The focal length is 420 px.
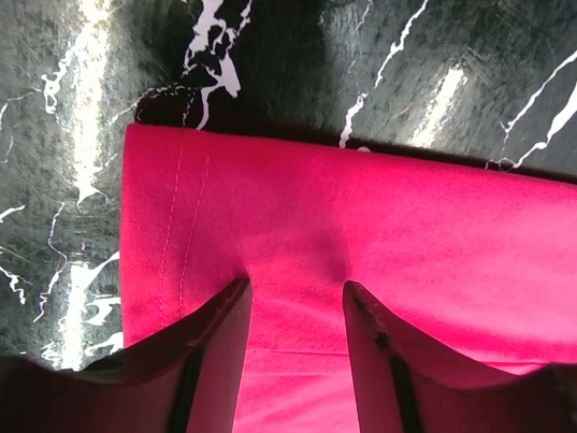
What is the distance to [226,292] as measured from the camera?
4.96 inches

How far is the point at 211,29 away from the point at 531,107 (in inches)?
3.82

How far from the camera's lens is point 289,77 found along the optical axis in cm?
11.1

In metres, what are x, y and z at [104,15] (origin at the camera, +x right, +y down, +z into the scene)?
(-0.041, -0.045, 0.096)

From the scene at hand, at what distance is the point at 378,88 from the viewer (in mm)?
116

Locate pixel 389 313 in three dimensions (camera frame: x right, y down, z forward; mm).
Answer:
(26, 25, 108)

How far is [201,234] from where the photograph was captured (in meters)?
0.134

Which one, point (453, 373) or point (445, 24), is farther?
point (445, 24)

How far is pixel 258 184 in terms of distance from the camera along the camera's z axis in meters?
0.126

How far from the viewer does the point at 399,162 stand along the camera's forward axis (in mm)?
130

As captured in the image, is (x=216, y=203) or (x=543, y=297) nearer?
(x=216, y=203)

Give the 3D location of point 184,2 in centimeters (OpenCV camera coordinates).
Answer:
(-2.4, -4.8, 9.7)

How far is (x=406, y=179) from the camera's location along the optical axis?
134 mm

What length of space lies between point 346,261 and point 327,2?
8.3cm

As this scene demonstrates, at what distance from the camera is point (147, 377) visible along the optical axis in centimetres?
6.0

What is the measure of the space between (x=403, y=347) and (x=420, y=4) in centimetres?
8.3

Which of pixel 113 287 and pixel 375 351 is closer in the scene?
pixel 375 351

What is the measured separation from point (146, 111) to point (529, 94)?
11.0 centimetres

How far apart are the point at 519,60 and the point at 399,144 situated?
0.040 meters

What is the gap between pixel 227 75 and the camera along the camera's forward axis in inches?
4.26

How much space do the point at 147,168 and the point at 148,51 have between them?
31 millimetres

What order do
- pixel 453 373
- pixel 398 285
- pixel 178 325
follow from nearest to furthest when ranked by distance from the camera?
pixel 453 373
pixel 178 325
pixel 398 285

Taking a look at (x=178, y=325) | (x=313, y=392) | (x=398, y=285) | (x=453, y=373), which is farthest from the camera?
(x=313, y=392)
